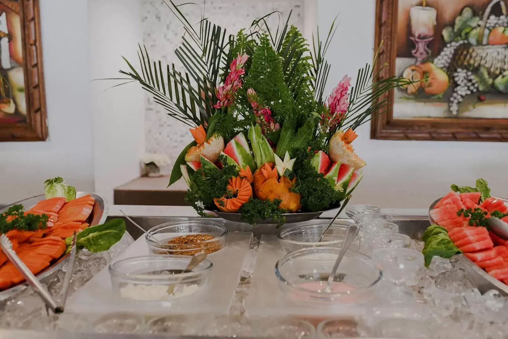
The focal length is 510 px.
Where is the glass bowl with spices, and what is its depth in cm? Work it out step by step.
Location: (186, 237)
Opposite edges: (146, 240), (226, 234)
Size in pixels = √((226 − 146)² + (240 − 234)²) = 80 px
Actual size ≈ 19.5 cm
Depth = focal length × actual size ÷ size in pixels = 510 × 19.5 ÷ 80 = 124.3 cm
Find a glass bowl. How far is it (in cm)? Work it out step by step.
Location: (317, 271)
Opposite edges: (275, 272), (380, 279)
Size in pixels = √((380 − 275)² + (279 − 272)²) = 105 px
Actual size ≈ 20.6 cm
Depth = focal length × actual size ÷ size in pixels = 510 × 20.6 ÷ 105 = 100.1 cm
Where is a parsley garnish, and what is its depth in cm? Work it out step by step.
Location: (313, 184)
Opposite edges: (294, 151), (326, 208)
Size in pixels = √((326 − 294)² + (208 − 151)²) = 65 px
Actual size ≈ 16.5 cm
Depth = focal length × actual size ÷ size in pixels = 510 × 16.5 ÷ 65 = 129.5 cm
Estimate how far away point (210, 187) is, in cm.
129.6
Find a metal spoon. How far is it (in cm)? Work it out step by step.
Location: (343, 251)
Opposite edges: (325, 291), (355, 223)
Size in pixels = √((355 − 325)² + (291 − 223)²) = 74 px
Actual size ≈ 15.0 cm
Depth = focal length × actual size ÷ size in pixels = 510 × 15.0 ÷ 74 = 103.4 cm
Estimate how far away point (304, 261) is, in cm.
104.6
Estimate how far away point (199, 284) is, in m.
0.96
